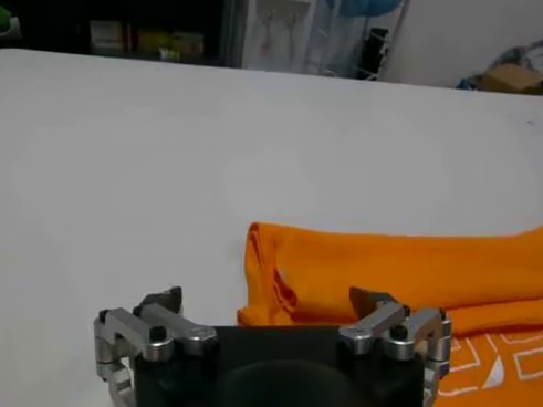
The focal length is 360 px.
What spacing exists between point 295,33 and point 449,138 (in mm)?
1283

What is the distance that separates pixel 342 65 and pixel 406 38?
1.300ft

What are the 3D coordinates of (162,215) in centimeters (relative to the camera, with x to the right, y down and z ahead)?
(-8.8, 0.9, 28.8)

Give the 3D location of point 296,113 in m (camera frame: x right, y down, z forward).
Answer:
(0.034, -0.124, 0.504)

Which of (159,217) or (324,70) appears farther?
(324,70)

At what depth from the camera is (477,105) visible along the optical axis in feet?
2.205

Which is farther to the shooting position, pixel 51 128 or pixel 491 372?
pixel 51 128

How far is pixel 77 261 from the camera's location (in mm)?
236

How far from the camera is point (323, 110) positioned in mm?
532

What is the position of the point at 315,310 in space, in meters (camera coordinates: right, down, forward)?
(0.028, 0.069, 0.238)

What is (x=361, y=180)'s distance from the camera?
15.18 inches

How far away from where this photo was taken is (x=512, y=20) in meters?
2.233

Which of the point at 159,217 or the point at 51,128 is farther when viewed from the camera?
the point at 51,128

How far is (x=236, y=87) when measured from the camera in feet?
1.793

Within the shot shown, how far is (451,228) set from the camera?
1.127 feet

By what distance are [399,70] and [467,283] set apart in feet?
7.404

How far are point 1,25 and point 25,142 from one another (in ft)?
4.913

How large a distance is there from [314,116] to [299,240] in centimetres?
27.9

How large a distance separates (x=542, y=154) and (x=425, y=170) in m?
0.229

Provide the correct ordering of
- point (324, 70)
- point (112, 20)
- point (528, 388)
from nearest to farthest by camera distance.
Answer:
1. point (528, 388)
2. point (112, 20)
3. point (324, 70)

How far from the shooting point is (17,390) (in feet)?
0.547

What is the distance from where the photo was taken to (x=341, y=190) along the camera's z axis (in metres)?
0.363

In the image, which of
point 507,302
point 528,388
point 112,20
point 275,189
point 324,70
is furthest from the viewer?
point 324,70
